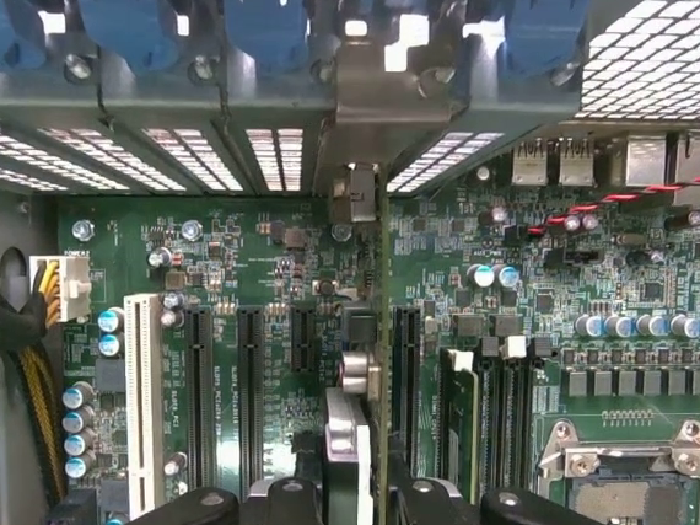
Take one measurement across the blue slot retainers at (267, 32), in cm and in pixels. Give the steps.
Actual size ≈ 1.2 cm
Edge pixels: (227, 32), (306, 32)
Size in pixels = 306 - 227 = 79 px
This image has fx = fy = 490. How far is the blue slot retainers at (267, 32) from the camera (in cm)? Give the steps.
Distance = focal length * actual size / size in pixels = 490 * 1.2 / 79 = 7.4 cm
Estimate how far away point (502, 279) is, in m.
0.190
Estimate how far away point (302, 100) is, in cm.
8.2
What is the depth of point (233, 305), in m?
0.191
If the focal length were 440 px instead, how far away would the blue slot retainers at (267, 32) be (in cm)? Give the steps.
Distance = focal length * actual size / size in pixels = 440 * 1.2 / 79 = 6.7 cm
